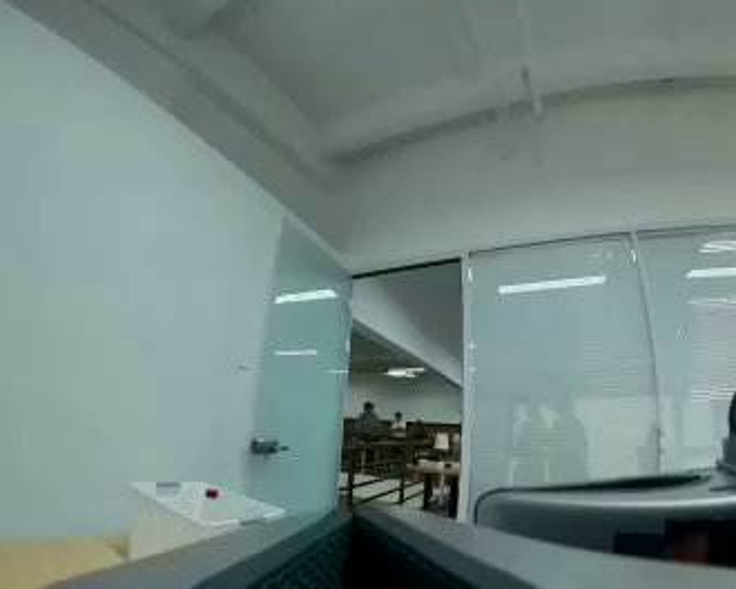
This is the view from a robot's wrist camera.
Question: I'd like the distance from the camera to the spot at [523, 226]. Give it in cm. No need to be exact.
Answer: ~225cm.

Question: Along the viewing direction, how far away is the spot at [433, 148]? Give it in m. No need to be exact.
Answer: ~2.81m.

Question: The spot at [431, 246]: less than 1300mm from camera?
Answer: No.

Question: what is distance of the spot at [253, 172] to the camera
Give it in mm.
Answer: ~2244mm.

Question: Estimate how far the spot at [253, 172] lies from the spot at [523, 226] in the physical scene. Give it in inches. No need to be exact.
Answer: ~74in.

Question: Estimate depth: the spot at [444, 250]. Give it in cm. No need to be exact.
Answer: ~244cm.

